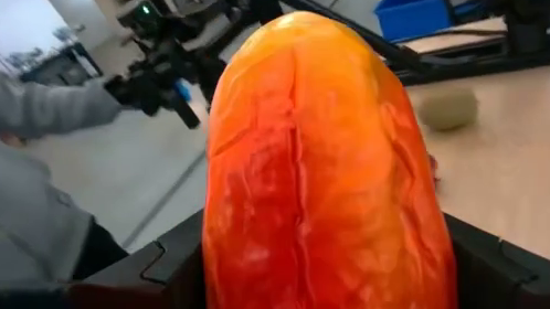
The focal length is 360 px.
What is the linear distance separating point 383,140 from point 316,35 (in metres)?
0.028

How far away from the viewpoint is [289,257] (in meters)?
0.067

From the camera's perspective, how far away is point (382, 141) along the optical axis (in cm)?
7.1

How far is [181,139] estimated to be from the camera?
312.9 cm

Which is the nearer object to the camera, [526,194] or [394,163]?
[394,163]

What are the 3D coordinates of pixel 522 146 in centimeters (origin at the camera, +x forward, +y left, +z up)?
(40.0, -28.1, 0.9)

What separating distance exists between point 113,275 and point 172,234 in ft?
0.058

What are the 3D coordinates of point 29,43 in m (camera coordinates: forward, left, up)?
(4.284, 2.965, 1.340)

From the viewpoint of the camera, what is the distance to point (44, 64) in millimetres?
4365

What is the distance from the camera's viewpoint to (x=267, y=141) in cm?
7.2

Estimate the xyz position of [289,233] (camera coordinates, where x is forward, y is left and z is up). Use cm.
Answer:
(6.8, -0.3, -1.5)

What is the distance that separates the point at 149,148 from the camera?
3.298m

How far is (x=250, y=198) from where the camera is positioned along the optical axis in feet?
0.231

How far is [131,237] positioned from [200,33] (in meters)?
1.801

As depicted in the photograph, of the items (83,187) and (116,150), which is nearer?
(83,187)

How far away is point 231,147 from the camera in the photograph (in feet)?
0.248

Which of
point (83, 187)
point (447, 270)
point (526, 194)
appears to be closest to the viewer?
point (447, 270)

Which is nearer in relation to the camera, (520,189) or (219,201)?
(219,201)

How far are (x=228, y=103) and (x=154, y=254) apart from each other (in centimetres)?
3.6

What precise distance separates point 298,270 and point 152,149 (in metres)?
3.369

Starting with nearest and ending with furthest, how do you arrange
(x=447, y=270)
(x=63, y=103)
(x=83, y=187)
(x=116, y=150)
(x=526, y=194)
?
(x=447, y=270) < (x=526, y=194) < (x=63, y=103) < (x=83, y=187) < (x=116, y=150)

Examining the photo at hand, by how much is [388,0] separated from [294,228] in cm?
259.4

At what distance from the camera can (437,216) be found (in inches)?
2.88
